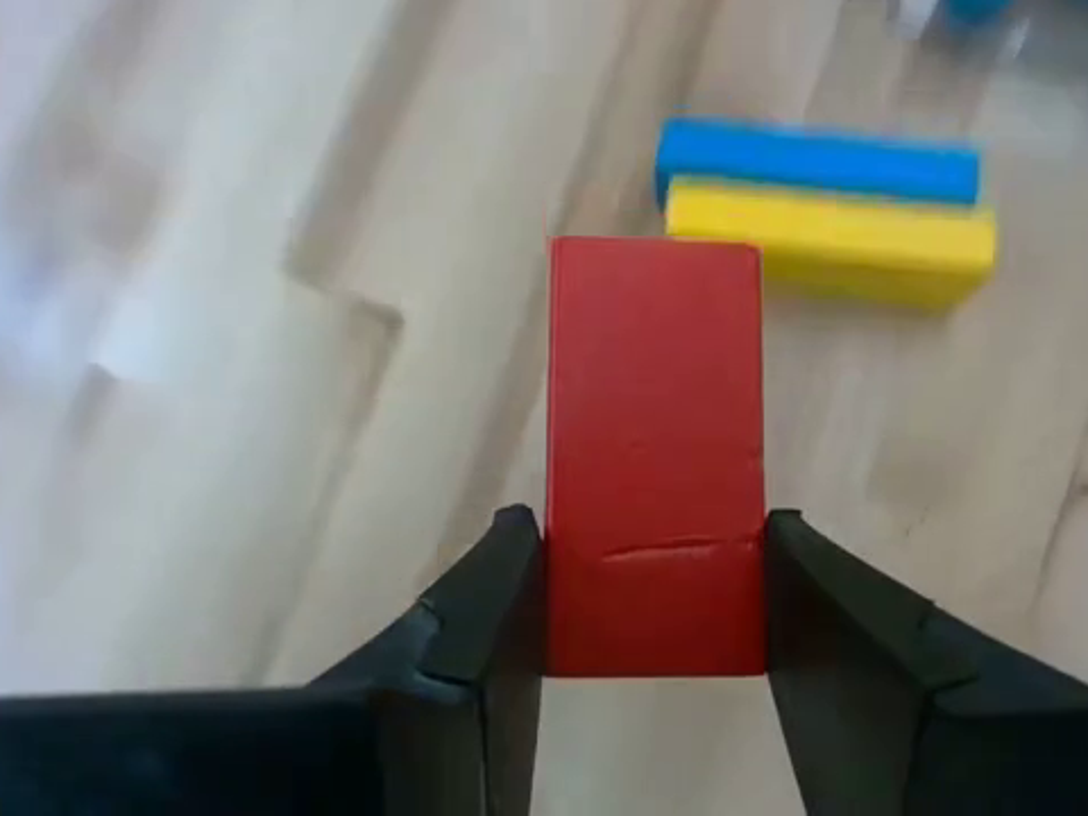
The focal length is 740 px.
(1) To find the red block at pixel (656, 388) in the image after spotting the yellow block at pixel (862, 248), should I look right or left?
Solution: left
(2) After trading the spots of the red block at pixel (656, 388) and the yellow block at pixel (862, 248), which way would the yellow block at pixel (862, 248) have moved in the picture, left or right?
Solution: left
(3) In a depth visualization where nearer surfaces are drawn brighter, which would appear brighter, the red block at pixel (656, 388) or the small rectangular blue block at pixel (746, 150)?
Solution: the red block
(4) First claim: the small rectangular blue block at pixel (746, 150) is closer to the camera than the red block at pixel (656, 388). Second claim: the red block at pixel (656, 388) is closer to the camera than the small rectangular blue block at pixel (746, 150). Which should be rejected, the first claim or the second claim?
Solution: the first claim
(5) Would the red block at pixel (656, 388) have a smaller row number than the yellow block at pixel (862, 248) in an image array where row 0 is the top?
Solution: no
